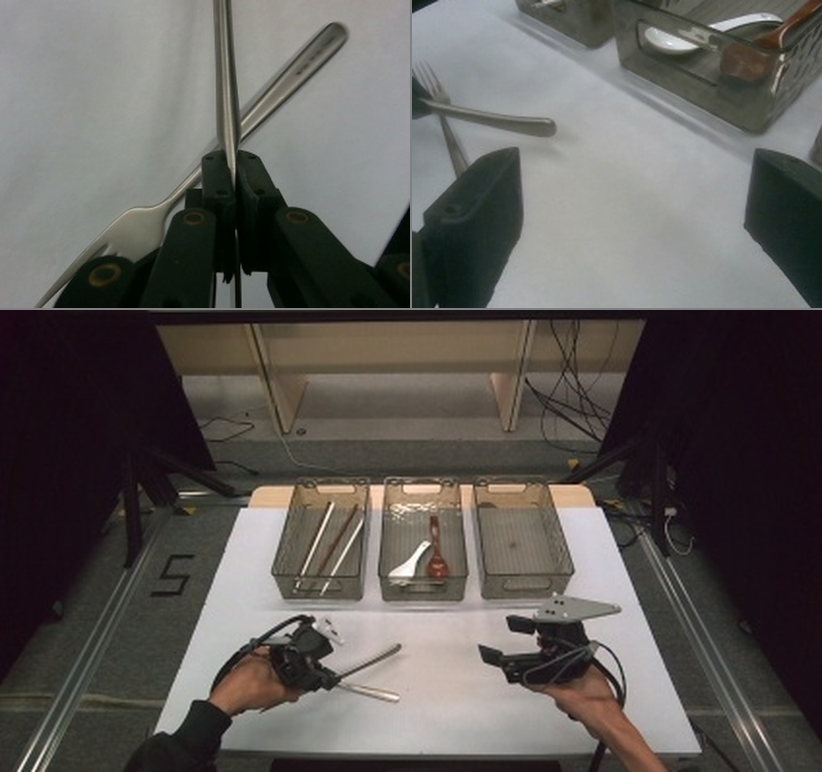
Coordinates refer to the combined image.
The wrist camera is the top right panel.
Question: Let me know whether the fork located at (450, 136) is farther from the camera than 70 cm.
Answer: No

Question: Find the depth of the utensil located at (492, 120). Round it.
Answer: 28 cm

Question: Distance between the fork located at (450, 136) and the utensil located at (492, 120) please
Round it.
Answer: 5 cm

